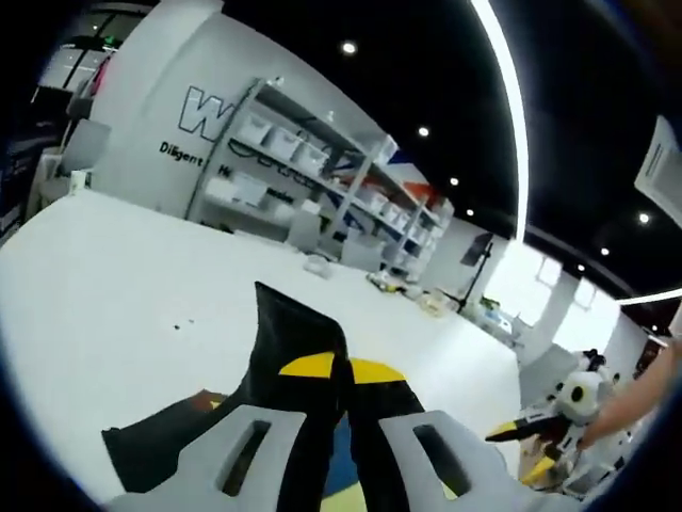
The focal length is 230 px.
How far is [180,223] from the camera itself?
652 millimetres

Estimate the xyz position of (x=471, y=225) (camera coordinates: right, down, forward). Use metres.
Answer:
(3.215, -0.760, 5.102)

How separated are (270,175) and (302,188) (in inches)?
19.32

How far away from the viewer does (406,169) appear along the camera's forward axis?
4105mm

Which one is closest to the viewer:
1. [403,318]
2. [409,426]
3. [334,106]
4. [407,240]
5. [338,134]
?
[409,426]

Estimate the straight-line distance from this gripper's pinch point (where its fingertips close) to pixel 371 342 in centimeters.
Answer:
49.7

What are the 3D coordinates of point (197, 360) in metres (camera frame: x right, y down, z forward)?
(-0.209, 0.148, 0.245)

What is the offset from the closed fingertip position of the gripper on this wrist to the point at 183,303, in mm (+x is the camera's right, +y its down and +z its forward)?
(-295, 38, 208)

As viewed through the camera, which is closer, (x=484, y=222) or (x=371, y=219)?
(x=371, y=219)

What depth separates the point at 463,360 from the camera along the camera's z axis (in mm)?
727

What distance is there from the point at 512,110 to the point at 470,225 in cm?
427.1

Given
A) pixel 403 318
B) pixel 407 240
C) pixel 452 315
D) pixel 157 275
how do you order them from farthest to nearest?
pixel 407 240, pixel 452 315, pixel 403 318, pixel 157 275

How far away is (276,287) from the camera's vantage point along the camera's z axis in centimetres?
62.3

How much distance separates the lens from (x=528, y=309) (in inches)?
162.52

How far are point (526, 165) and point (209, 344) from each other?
3026 mm

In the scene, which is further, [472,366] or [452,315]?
[452,315]

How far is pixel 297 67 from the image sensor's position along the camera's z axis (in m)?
1.967

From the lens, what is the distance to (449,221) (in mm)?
4955

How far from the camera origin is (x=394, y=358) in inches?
21.42

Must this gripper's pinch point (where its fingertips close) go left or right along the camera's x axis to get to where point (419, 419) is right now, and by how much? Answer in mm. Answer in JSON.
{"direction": "right", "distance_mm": 26}

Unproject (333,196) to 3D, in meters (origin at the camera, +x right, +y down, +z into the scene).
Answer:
(-0.173, -0.822, 3.104)

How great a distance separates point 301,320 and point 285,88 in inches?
111.42

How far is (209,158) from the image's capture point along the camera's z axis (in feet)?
6.253

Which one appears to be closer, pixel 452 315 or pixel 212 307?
pixel 212 307

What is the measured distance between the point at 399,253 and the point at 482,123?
8.263 feet

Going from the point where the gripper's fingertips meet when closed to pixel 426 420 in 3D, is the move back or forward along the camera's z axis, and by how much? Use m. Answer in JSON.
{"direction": "back", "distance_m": 0.071}

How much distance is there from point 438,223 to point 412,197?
54.12 inches
